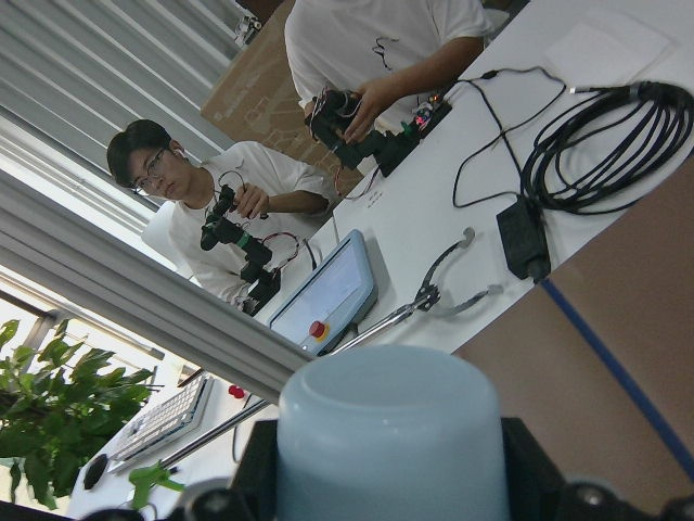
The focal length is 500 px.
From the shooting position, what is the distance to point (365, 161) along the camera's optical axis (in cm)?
119.5

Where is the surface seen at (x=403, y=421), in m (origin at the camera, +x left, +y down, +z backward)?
(-0.012, 0.035, -0.110)

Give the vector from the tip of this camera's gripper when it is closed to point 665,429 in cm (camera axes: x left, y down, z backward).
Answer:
(-21.5, 6.3, -20.0)

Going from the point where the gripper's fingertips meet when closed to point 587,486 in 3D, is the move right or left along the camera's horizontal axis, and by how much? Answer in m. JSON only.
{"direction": "right", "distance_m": 0.040}

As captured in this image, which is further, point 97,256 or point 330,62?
point 330,62

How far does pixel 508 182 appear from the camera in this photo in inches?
30.40

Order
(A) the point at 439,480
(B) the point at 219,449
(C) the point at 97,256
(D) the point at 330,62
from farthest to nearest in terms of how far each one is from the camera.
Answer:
(D) the point at 330,62, (B) the point at 219,449, (C) the point at 97,256, (A) the point at 439,480

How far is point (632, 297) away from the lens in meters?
0.433

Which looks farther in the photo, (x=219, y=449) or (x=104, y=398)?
(x=104, y=398)

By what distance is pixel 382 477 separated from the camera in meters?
0.108

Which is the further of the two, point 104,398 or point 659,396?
point 104,398

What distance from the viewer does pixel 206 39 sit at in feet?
9.651

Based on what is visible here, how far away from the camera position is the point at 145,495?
98.7 cm

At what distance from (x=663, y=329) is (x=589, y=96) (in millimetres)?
451

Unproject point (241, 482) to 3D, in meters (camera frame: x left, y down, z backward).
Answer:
(0.025, 0.051, -0.117)

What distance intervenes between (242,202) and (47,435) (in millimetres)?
2165

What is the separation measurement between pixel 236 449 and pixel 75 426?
217.4 cm

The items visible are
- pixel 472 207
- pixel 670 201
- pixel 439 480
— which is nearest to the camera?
pixel 439 480

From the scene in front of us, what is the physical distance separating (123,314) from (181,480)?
0.738 m

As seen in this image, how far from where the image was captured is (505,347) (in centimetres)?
50.6

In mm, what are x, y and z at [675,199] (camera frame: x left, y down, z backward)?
(-292, -55, -451)

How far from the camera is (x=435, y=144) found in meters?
1.007

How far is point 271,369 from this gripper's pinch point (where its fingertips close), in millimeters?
349

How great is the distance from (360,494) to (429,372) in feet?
0.118

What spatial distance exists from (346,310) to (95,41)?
2.814 meters

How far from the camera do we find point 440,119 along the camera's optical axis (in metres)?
1.044

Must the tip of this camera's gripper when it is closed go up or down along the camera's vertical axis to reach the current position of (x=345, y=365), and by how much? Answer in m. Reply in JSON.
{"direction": "up", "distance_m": 0.029}
